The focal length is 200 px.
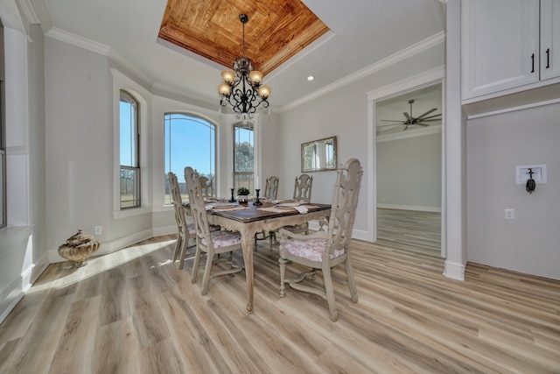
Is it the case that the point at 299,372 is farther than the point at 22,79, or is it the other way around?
the point at 22,79

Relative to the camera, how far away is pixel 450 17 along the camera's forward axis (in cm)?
209

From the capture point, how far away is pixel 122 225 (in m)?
3.13

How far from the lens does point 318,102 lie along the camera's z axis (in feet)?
13.9

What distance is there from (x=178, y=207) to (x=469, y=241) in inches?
140

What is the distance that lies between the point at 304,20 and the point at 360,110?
64.1 inches

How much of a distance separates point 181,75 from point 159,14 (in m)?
1.33

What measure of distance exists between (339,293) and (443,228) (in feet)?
6.02

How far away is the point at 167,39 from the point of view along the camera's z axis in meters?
2.82

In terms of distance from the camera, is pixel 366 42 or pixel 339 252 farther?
pixel 366 42

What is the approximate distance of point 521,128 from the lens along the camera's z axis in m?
2.18

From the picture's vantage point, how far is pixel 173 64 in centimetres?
321

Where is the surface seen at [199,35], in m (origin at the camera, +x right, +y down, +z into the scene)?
(-1.12, -2.12, 2.84)

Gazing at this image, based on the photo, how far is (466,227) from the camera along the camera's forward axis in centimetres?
249

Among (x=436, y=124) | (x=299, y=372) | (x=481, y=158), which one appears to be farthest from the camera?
(x=436, y=124)

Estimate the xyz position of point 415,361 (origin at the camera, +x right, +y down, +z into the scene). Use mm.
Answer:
(766, 986, 1148)

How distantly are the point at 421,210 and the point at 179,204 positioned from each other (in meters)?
7.65

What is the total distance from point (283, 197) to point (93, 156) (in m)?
3.52

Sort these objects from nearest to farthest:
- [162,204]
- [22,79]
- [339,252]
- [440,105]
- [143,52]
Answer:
[339,252] → [22,79] → [143,52] → [162,204] → [440,105]

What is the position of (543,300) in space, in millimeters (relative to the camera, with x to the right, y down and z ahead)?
(2202, 950, 1692)

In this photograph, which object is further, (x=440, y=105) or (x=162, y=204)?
(x=440, y=105)

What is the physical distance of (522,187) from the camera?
2.19 meters

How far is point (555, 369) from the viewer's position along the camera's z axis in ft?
3.59
